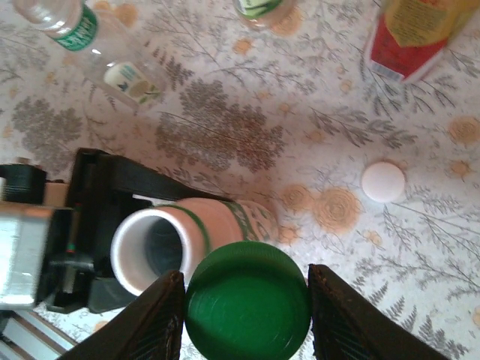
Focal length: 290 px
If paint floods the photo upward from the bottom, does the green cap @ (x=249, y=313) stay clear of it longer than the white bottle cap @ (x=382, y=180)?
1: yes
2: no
2
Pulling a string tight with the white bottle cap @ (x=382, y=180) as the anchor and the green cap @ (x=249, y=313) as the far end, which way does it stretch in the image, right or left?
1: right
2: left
2
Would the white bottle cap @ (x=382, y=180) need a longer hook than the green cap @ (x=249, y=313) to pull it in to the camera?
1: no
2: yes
2
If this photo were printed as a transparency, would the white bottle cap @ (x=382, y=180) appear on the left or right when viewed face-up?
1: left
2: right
2
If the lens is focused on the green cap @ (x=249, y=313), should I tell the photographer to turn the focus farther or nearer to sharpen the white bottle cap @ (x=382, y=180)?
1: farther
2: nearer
1
